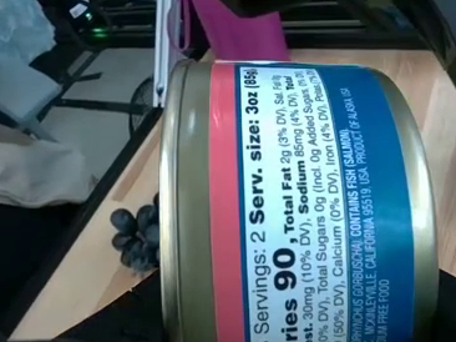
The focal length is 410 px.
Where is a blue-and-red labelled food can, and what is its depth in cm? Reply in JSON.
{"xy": [302, 272], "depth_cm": 6.1}
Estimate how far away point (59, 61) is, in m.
2.235
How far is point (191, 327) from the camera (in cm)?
6.2
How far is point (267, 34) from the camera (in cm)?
36.9
